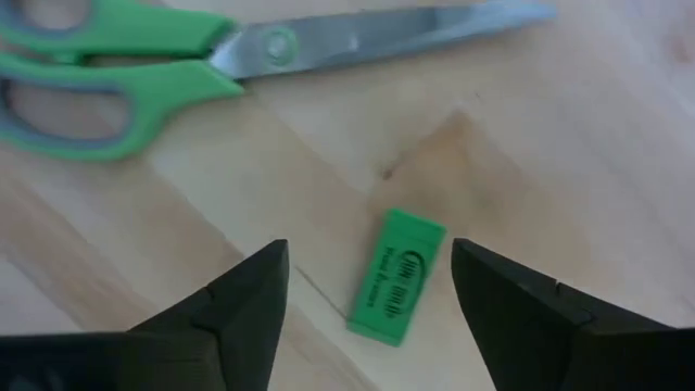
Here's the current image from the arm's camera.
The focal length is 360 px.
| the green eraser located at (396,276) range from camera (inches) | 4.8 |
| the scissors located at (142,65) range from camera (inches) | 4.9 |
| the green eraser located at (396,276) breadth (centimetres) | 2.0 |
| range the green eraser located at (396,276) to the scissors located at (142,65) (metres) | 0.117 |
